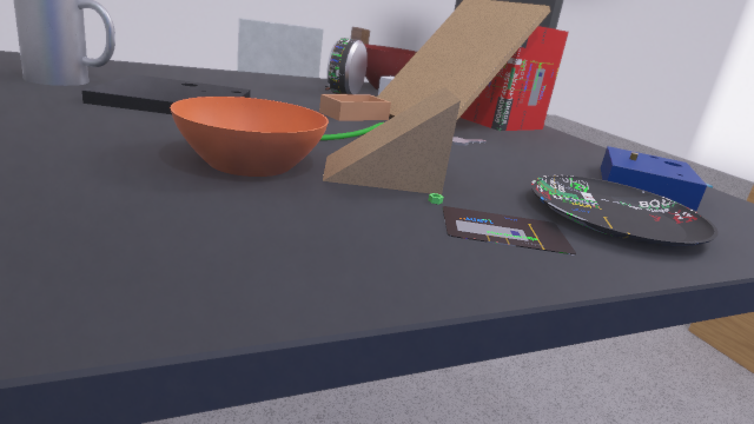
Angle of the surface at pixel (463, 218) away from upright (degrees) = 90
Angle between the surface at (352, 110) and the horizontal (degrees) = 90
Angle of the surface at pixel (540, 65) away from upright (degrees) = 0
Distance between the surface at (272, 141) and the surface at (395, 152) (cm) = 9.5
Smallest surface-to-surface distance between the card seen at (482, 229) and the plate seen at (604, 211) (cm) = 0.9
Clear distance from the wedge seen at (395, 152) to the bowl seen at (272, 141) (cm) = 2.0
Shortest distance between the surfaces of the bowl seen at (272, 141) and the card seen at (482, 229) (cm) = 10.9
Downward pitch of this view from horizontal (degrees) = 22
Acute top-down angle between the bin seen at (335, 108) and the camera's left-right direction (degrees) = 38
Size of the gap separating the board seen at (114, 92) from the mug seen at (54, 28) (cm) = 2.4
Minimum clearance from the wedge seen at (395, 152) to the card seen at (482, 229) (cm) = 2.7
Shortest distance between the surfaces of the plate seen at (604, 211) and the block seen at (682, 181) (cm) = 1.1
